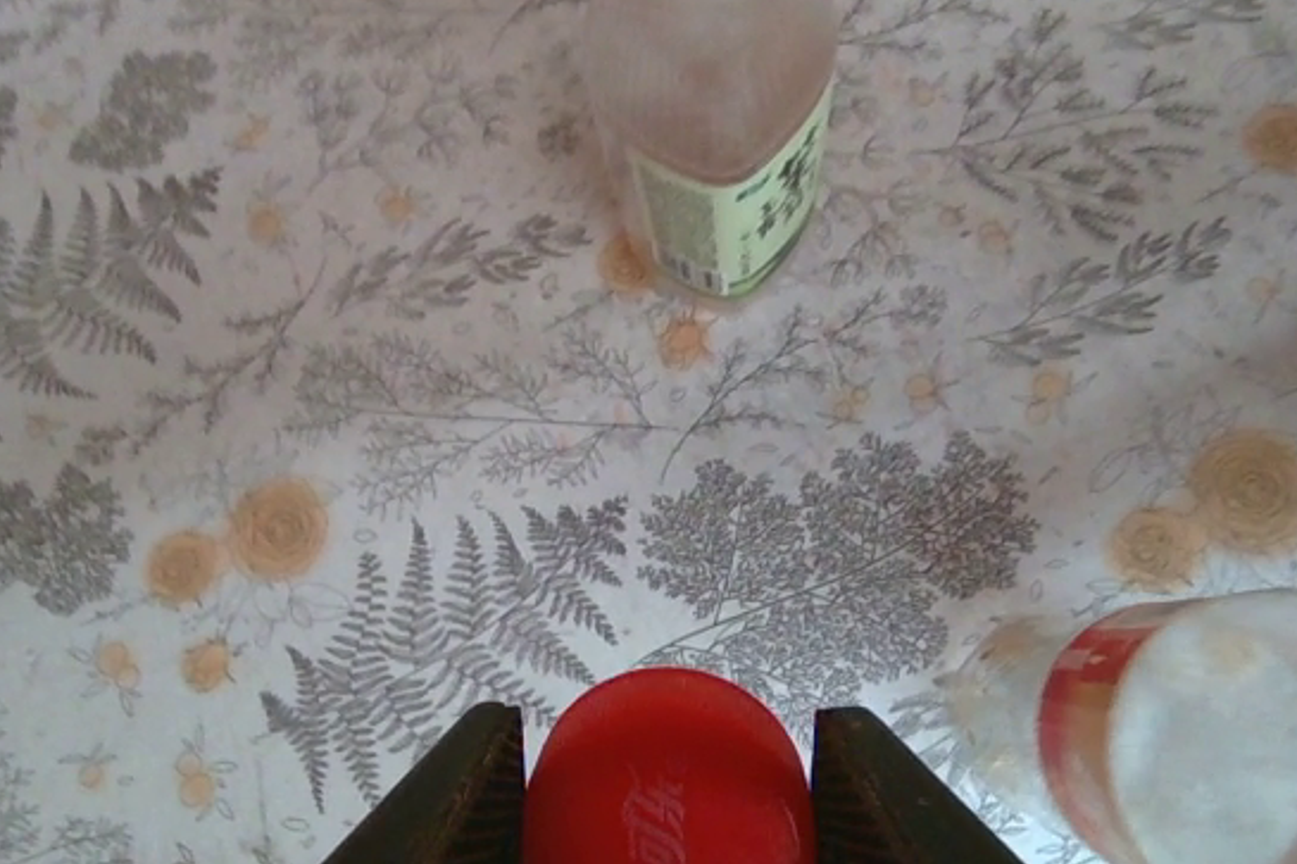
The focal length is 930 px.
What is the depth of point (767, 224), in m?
0.29
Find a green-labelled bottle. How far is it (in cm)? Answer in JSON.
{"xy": [724, 122], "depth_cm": 23.3}
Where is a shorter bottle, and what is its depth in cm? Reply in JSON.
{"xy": [1224, 777], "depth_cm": 16.2}
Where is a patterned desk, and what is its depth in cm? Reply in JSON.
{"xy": [177, 455], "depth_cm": 37.4}
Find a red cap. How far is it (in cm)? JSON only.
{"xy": [665, 848], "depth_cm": 8.6}
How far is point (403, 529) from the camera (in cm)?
35.8
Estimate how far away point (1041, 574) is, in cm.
33.1
